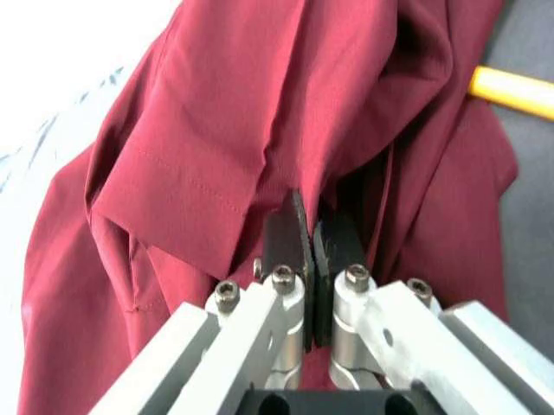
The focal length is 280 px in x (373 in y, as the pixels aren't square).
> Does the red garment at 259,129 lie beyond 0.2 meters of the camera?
No
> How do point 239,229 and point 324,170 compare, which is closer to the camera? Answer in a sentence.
Weighing point 239,229 against point 324,170 for camera distance, the nearer is point 324,170.
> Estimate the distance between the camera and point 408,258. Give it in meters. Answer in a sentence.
In this image, the depth of point 408,258 is roughly 0.124 meters.
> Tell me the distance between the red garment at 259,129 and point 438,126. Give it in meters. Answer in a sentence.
The distance separating the red garment at 259,129 and point 438,126 is roughly 0.084 meters.
